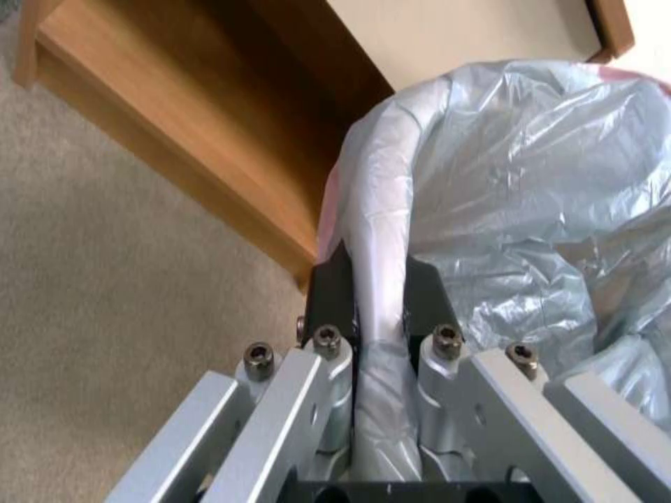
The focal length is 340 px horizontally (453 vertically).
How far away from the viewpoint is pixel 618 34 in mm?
256

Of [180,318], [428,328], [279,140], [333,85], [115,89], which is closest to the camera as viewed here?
[428,328]

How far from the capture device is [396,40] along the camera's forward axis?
289 millimetres

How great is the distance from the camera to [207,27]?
0.479 metres

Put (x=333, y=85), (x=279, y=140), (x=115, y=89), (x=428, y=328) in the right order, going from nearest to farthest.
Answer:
(x=428, y=328)
(x=115, y=89)
(x=279, y=140)
(x=333, y=85)

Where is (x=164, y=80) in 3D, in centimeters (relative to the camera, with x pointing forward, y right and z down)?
(39.9, -20.0, -15.0)

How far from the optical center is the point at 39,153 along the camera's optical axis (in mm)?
346

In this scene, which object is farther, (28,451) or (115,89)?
(115,89)

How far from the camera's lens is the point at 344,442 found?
0.097 m

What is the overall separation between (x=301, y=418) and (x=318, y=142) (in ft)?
1.763

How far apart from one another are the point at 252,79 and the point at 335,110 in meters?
0.192

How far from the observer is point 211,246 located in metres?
0.453

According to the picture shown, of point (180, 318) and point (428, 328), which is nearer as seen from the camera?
point (428, 328)

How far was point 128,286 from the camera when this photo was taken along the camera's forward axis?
0.366 meters

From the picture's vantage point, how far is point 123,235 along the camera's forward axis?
1.241 feet

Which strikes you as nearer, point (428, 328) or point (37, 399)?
point (428, 328)

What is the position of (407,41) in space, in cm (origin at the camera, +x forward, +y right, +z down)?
(28.7, 6.1, -13.3)

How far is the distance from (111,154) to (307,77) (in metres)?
0.348

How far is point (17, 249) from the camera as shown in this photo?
1.017 feet

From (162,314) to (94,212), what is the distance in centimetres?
10.8

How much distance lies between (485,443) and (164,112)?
16.19 inches

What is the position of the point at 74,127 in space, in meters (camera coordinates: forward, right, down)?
(0.377, -0.290, -0.103)

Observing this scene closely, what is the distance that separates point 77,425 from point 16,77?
0.890 feet
